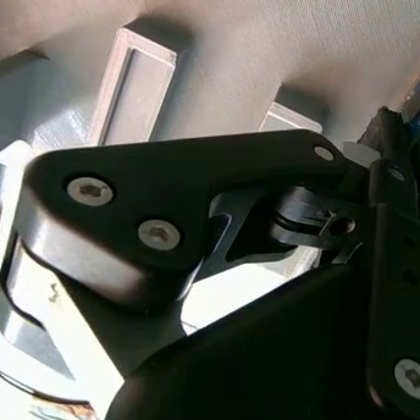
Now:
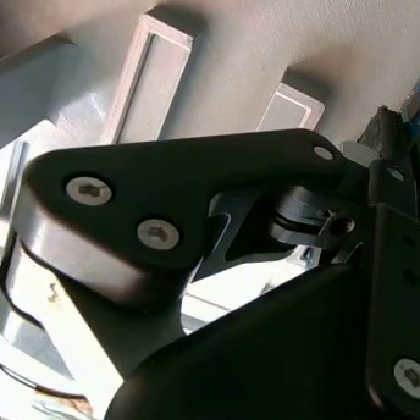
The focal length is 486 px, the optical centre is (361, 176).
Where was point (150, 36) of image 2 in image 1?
[130, 51]
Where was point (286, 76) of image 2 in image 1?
[280, 94]
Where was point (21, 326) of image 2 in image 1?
on the gripper
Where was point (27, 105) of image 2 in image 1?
out of view
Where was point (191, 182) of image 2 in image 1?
on the gripper
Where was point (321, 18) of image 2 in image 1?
[318, 31]
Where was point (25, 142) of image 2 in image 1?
out of view
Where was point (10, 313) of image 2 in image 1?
on the gripper
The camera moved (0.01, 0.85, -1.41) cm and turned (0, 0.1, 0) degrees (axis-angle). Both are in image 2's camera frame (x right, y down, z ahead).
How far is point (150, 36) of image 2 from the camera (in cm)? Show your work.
Match in image 1: (130, 51)
Lens distortion: small
With the camera's turn undone = (130, 51) rotated by (0, -0.1, 0) degrees = (129, 51)
Shift in x = 129 - 150 = -21 px
Pixels from centre = 129 - 361 = -232 px
Depth = (focal length · move right - pixels from centre · move ahead) / shift = (486 · 0.01 - (-232) · (-1.41)) / (-21) = (4.86 - 327.12) / (-21) = -322.26 / (-21) = 15.3 cm
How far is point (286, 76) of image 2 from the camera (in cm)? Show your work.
Match in image 1: (280, 94)
Lens distortion: small
With the camera's turn undone = (280, 94) rotated by (0, -0.1, 0) degrees = (279, 94)
Shift in y = 94 - 76 = 18 px
Pixels from centre = 94 - 176 = -82 px
Depth = (focal length · move down - pixels from centre · move ahead) / shift = (486 · 0.85 - (-82) · (-1.41)) / 18 = (413.1 - 115.62) / 18 = 297.48 / 18 = 16.5 cm
